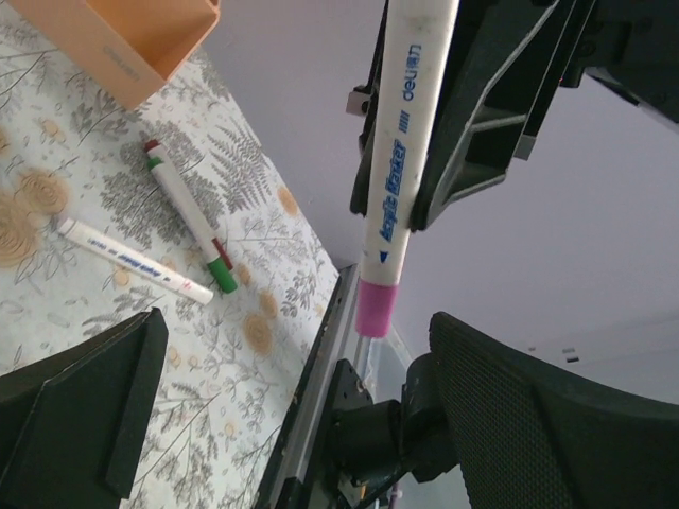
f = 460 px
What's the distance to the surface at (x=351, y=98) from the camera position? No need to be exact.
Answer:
206 mm
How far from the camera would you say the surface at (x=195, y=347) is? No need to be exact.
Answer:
318 mm
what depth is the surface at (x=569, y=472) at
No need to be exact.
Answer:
73 mm
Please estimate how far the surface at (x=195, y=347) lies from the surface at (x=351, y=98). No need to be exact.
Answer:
207 mm
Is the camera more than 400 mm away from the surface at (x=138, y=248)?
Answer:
No
